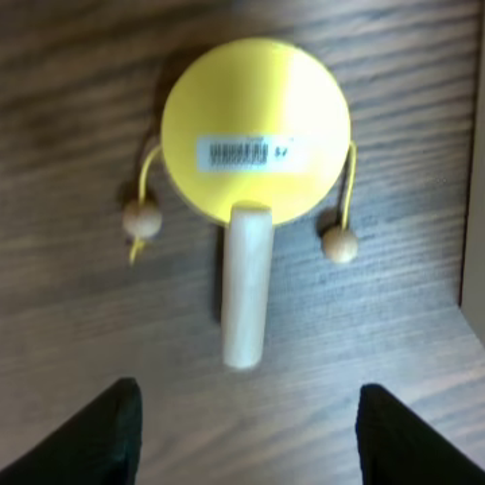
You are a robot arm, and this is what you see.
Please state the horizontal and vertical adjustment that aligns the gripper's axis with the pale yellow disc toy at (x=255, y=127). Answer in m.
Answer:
right: 0.001 metres / up: 0.049 metres
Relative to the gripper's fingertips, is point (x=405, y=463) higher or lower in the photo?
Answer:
lower
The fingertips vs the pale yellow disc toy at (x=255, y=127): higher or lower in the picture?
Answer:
lower
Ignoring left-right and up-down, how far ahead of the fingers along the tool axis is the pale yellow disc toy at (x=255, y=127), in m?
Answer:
~0.044 metres
